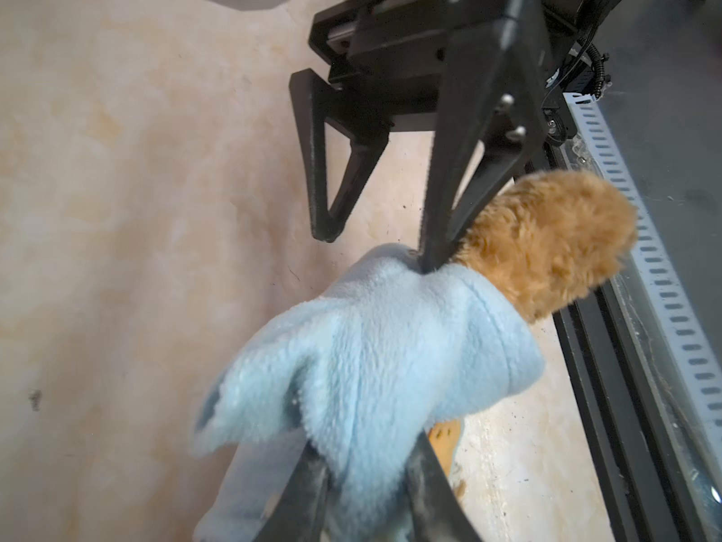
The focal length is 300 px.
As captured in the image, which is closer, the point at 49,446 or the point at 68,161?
the point at 49,446

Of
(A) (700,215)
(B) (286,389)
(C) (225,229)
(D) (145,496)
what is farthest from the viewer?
(A) (700,215)

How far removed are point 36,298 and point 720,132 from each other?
0.732 metres

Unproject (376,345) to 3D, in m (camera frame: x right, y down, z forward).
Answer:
(0.004, 0.018, 0.082)

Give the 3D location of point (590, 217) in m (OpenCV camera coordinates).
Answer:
(0.087, -0.019, 0.113)

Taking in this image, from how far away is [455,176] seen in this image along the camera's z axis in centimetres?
10.5

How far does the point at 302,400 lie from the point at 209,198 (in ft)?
0.890

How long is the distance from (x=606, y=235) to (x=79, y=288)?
0.360 m

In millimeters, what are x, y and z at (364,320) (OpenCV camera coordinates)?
(1, 13, 89)

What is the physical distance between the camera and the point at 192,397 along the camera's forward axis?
23.2 cm

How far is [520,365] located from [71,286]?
334 mm

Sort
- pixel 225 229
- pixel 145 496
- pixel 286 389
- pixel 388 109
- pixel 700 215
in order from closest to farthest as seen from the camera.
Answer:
pixel 286 389
pixel 388 109
pixel 145 496
pixel 225 229
pixel 700 215

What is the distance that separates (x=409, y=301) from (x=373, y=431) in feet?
0.123

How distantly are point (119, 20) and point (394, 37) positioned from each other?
0.469 meters

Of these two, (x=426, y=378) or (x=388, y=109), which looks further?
(x=388, y=109)

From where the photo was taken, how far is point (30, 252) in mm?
265

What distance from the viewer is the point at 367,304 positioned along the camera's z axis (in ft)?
0.312

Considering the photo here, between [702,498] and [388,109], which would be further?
[702,498]

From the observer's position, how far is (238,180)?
11.82 inches

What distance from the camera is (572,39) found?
302 millimetres

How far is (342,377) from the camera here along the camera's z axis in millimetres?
77

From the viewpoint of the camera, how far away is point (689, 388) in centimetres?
24.9

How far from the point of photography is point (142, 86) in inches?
13.31
